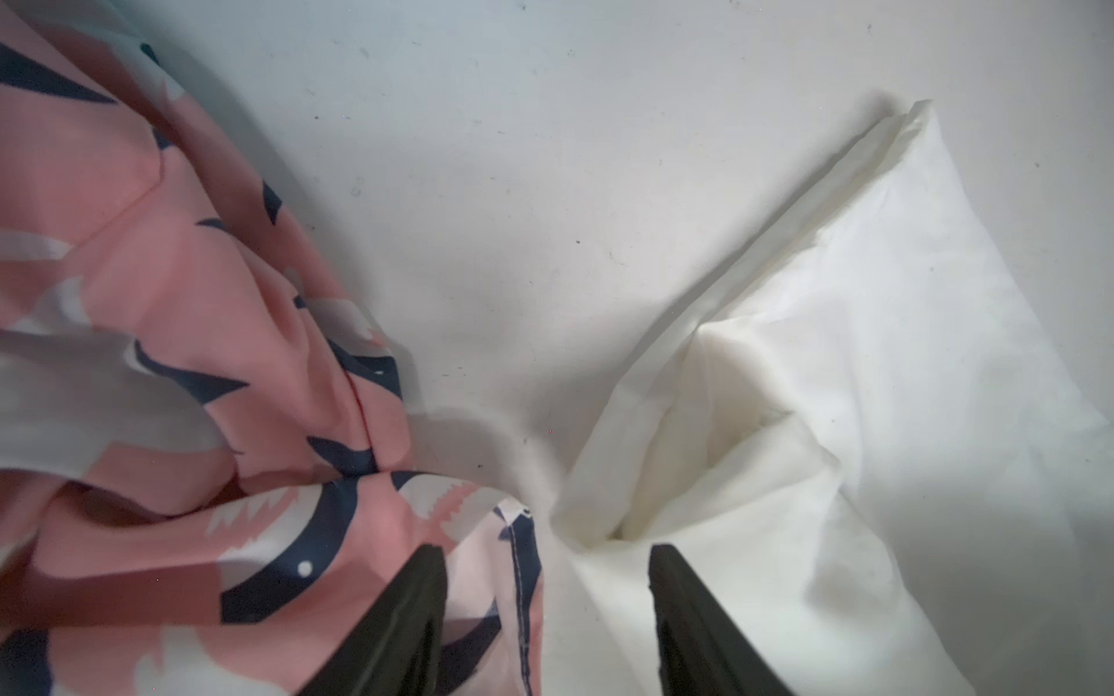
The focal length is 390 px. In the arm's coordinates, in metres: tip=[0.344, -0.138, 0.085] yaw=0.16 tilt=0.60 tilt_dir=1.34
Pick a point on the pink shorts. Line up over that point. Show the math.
Pink shorts: pixel (180, 302)
Spot straight below the gripper: (508, 481)
Offset right in the image ≈ -0.097 m
Offset up in the image ≈ 0.062 m
Image right, in the arm's axes = (cos(yaw), sin(yaw)) = (cos(0.16), sin(0.16)) = (0.987, 0.159)
Image up, in the arm's axes = (-sin(yaw), cos(yaw)) = (-0.159, 0.987)
Move = offset right × image right + offset up × image up = -0.097 × (0.987, 0.159) + 0.062 × (-0.159, 0.987) = (-0.106, 0.046) m
Target = tip + move = (0.344, -0.138) + (-0.106, 0.046) = (0.238, -0.092) m
Distance to move = √((-0.106)² + 0.046²) = 0.116 m
Lined up to begin with (within 0.02 m)? 0.116 ≥ 0.02, so no
